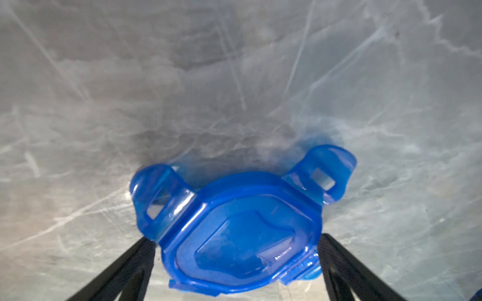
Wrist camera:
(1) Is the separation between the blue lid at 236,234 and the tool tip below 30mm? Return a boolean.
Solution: true
